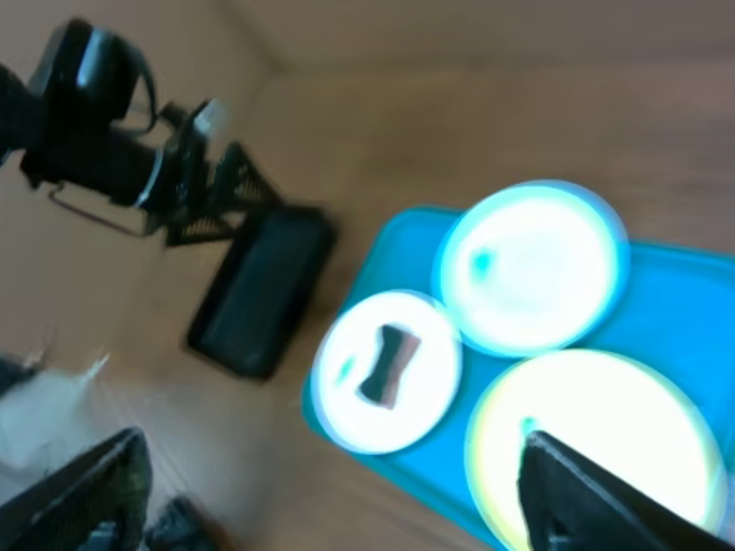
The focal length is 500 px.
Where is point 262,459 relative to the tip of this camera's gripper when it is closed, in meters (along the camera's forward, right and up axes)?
(0.528, -0.127, -0.200)

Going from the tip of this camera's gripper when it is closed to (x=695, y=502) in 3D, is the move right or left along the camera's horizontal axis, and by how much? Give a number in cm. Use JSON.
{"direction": "right", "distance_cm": 25.0}

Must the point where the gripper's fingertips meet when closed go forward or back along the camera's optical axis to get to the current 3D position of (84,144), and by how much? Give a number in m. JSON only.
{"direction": "forward", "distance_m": 0.283}

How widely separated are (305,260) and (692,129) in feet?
1.605

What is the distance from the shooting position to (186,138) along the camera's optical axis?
0.452 meters

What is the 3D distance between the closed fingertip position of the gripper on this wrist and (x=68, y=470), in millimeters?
45

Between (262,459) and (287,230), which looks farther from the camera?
(287,230)

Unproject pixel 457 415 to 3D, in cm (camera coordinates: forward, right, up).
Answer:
(51.6, 9.0, -14.3)

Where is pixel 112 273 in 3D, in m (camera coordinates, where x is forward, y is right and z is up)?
(0.973, -0.519, 0.005)

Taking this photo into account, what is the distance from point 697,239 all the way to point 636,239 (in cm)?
4.9

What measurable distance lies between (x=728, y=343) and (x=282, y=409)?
47.5 centimetres

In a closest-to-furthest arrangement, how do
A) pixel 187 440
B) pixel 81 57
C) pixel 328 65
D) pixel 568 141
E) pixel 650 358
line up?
pixel 81 57 → pixel 650 358 → pixel 568 141 → pixel 187 440 → pixel 328 65

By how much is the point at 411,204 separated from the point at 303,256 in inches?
7.07

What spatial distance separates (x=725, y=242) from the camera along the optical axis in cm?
45.8

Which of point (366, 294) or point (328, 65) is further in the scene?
point (328, 65)

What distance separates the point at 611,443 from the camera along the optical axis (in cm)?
43.2

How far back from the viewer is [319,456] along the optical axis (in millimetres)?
582

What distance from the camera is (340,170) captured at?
79.2 cm

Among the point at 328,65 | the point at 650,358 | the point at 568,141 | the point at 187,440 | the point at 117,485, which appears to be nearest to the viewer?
the point at 117,485

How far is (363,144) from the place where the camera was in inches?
31.10

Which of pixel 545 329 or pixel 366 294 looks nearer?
pixel 545 329

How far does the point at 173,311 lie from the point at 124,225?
0.784 feet

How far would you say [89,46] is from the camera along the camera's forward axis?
0.377m

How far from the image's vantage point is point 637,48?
594 millimetres

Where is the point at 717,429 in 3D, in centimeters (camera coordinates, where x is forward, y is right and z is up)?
(40.0, 26.9, -11.9)

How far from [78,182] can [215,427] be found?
42.2cm

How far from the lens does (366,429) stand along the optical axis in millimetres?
558
